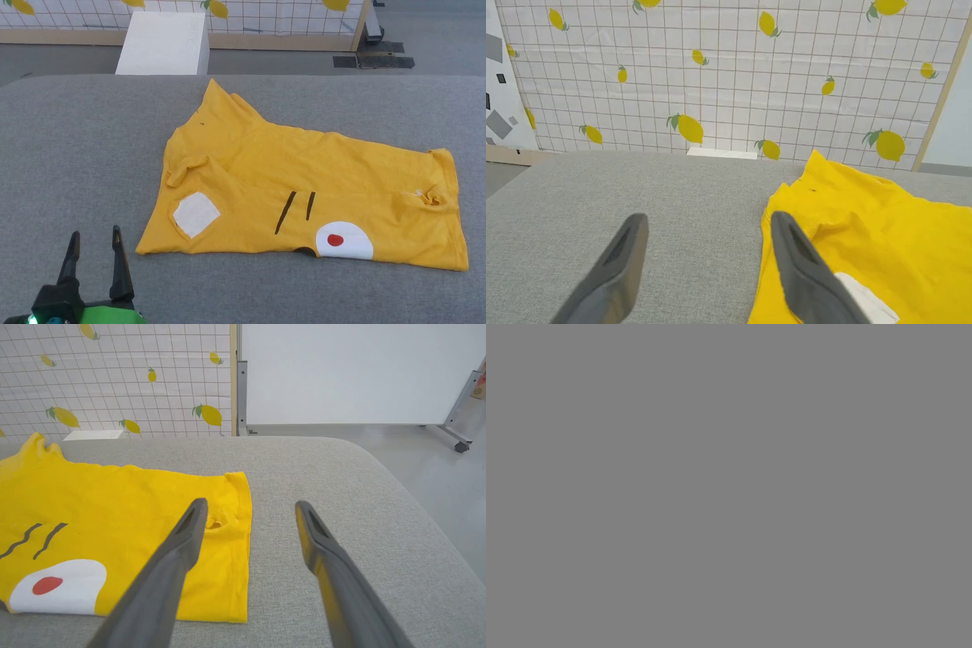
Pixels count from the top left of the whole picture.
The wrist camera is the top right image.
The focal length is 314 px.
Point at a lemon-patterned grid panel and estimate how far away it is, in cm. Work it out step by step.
Position in the image: (725, 62)
Edge pixels: (517, 74), (950, 74)
Size in pixels = 950 - 517 = 433 px
True size ≈ 124.6 cm
Depth = focal length * true size / size in pixels = 314 * 124.6 / 433 = 90.4 cm
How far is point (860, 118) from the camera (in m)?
0.88
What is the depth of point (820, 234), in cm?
28.4
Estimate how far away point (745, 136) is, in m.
0.97
